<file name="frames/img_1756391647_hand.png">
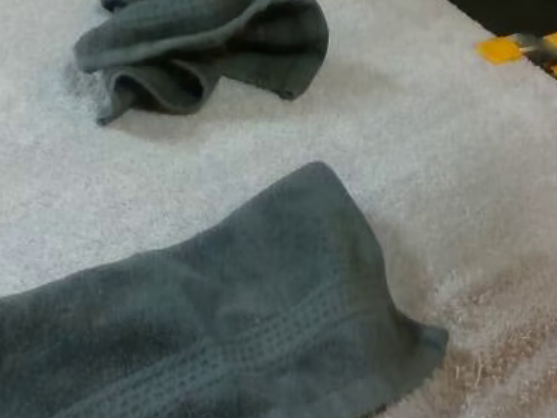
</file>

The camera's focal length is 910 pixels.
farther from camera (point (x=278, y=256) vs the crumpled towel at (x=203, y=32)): the crumpled towel at (x=203, y=32)
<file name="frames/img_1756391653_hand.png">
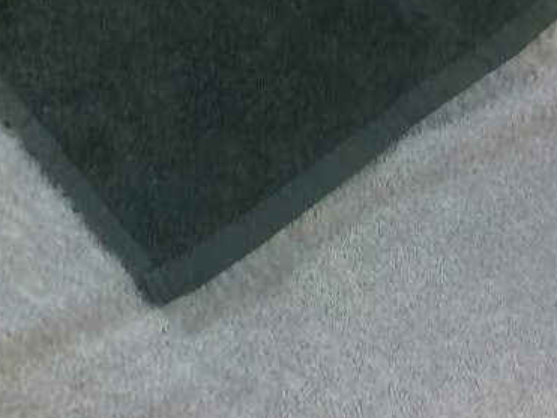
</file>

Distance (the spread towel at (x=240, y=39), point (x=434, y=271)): 12.5 cm
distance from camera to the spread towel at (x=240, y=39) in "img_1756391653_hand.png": 37.5 cm
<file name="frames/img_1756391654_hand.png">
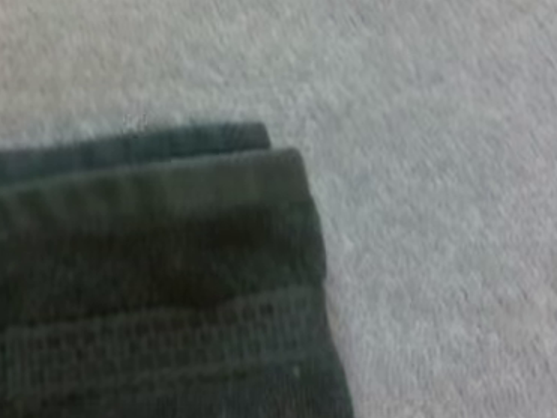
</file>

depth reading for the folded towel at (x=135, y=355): 29.6 cm
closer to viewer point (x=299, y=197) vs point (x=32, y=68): point (x=299, y=197)
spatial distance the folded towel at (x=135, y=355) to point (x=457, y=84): 16.1 cm
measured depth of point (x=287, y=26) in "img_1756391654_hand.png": 35.7 cm
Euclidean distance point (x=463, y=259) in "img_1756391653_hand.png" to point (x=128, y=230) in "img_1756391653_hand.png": 14.2 cm
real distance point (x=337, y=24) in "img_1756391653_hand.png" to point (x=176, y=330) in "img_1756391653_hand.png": 14.4 cm
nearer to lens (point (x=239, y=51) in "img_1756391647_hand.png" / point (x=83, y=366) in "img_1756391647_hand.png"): point (x=83, y=366) in "img_1756391647_hand.png"
